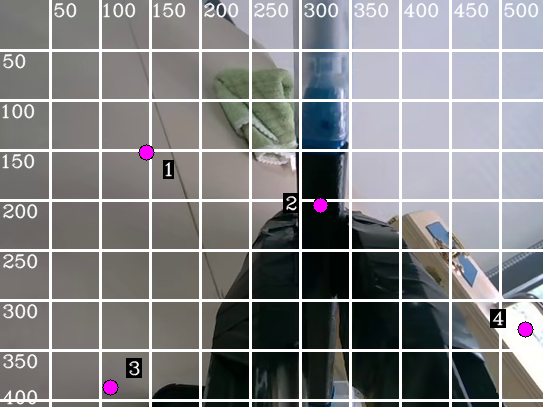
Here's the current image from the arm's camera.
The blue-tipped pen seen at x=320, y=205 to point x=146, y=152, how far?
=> 0.262 m
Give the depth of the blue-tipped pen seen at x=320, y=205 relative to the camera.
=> 0.080 m
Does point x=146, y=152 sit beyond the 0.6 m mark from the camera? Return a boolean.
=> False
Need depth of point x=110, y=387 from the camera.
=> 0.183 m
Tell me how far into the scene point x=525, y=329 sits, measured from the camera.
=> 0.298 m
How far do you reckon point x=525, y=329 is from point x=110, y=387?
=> 0.305 m
